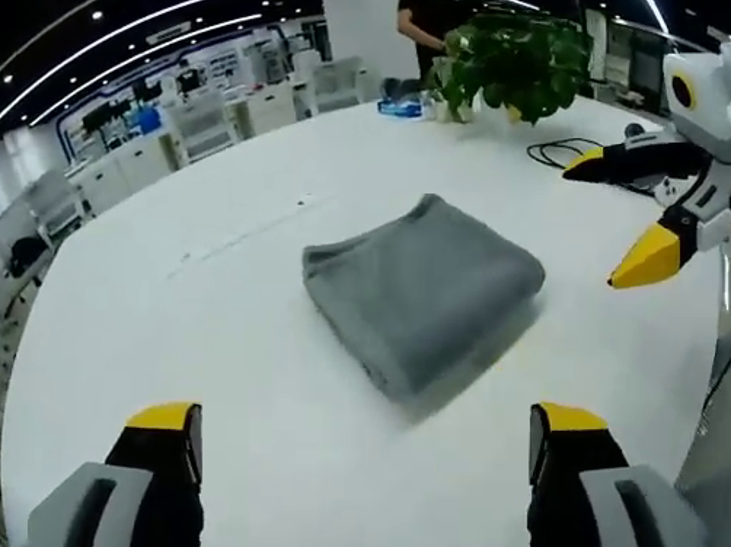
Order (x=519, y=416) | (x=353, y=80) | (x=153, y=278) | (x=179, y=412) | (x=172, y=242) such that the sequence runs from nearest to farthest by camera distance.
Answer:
(x=179, y=412), (x=519, y=416), (x=153, y=278), (x=172, y=242), (x=353, y=80)

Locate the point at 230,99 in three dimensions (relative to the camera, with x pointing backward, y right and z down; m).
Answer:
(-2.335, -1.270, -1.597)

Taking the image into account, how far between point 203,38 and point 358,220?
6.47 meters

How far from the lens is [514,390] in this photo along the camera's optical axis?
0.21 metres

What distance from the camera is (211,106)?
2.16 meters

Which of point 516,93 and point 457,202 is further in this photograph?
point 516,93

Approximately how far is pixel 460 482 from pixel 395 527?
0.05 m

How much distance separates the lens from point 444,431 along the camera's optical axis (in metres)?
0.20

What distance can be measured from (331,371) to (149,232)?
1.715 feet

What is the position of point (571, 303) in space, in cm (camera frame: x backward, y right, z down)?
(-26.3, 20.9, 3.1)

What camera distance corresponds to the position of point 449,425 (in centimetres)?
20.2

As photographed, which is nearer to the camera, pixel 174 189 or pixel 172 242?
pixel 172 242

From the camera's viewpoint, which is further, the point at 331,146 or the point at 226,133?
the point at 226,133

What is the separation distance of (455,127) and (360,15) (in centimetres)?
340.4

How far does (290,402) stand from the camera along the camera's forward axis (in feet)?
0.76

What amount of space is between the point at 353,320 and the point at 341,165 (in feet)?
1.40

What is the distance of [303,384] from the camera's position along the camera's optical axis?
0.803 ft

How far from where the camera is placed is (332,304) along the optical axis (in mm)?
264

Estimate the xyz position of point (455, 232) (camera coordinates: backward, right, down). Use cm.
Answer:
(-30.7, 9.2, -4.3)

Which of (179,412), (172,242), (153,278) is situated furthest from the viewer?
(172,242)

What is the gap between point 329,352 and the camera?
267 mm

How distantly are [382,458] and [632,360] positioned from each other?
243 millimetres

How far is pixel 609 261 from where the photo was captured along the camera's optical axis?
295mm
